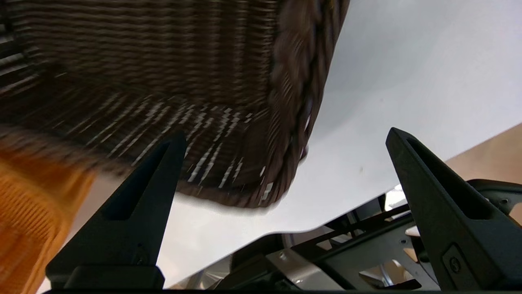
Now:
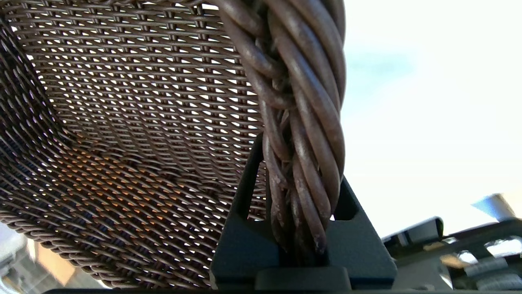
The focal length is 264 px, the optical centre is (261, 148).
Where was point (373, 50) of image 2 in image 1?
out of view
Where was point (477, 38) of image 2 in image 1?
out of view
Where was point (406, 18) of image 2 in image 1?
out of view
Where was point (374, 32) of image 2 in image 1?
out of view
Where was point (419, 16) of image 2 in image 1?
out of view
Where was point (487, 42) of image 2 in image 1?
out of view
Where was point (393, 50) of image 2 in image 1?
out of view
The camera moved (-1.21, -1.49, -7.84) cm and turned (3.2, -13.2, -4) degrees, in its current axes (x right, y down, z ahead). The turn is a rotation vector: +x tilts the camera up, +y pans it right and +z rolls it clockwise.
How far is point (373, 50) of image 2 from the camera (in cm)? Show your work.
Match in image 1: out of view, so can't triangulate
Depth by eye ≈ 29.2 cm
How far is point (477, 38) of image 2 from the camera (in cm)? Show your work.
Match in image 1: out of view, so can't triangulate
Depth by eye ≈ 25.3 cm
